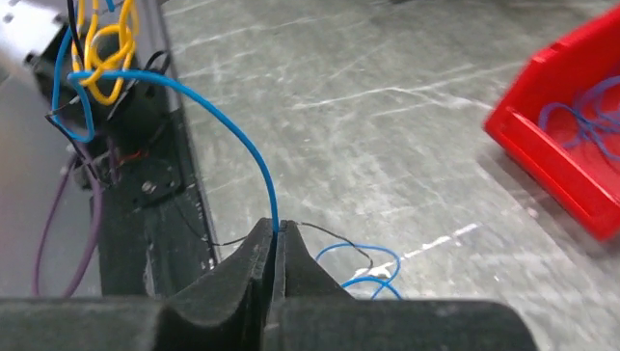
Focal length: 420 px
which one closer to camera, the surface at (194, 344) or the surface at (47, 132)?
The surface at (194, 344)
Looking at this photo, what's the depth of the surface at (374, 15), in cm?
48.1 cm
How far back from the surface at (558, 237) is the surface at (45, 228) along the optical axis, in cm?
14.3 cm
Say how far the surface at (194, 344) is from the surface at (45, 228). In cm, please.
50.9 cm
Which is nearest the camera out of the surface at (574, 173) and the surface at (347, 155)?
The surface at (574, 173)
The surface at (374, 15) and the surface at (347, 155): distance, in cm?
18.6 cm
